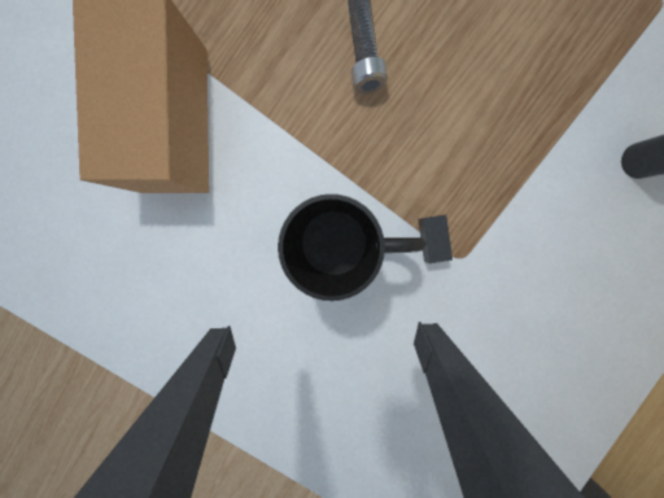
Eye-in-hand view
the block located at (436, 239) z-depth (millimetres) = 242
the box located at (140, 97) depth value (millimetres) = 197
sensor-to-bolt located at (366, 49) distance (millimetres) = 227
